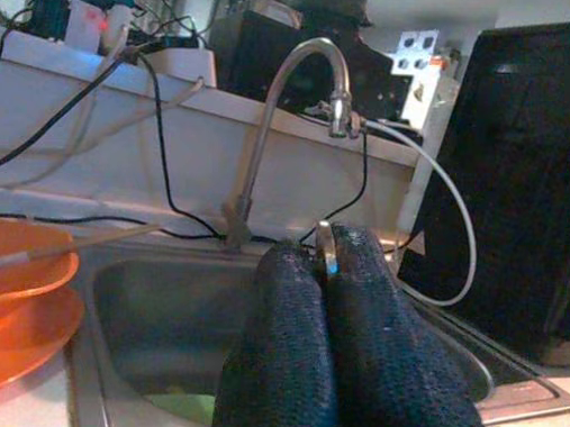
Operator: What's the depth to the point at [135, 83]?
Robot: 23.8 inches from the camera.
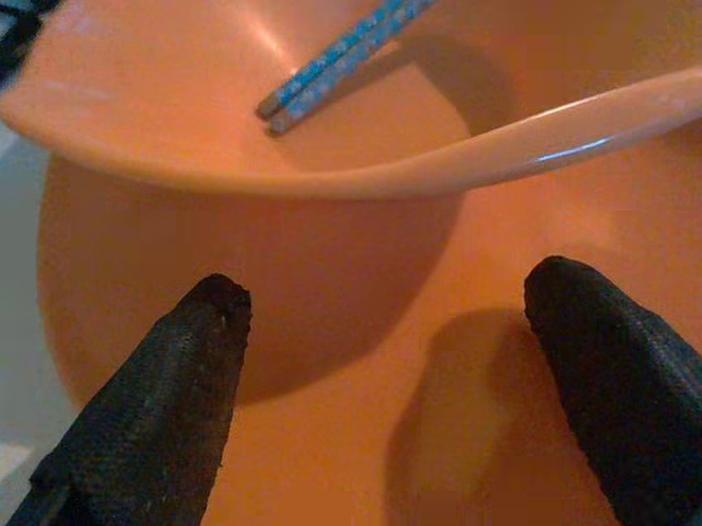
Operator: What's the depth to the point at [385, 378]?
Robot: 4.0 inches from the camera.
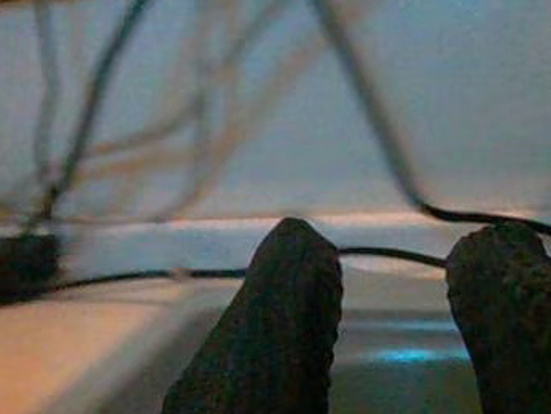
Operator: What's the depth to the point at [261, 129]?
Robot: 16.1 inches from the camera.
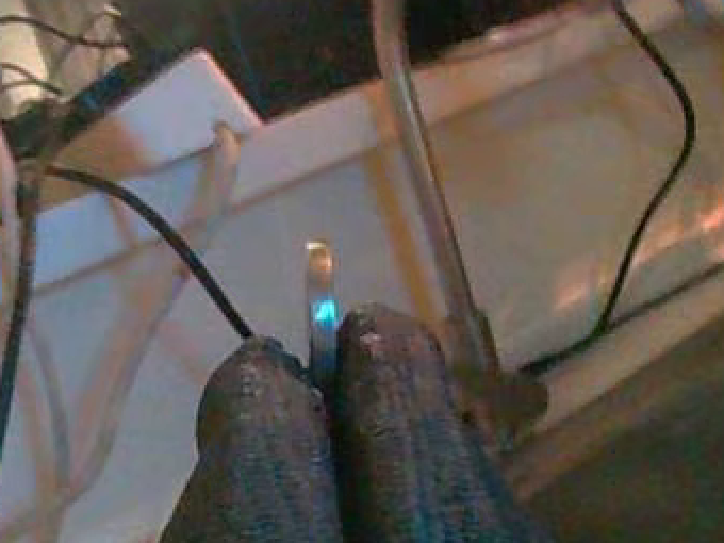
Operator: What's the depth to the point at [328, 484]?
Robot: 2.8 inches from the camera.
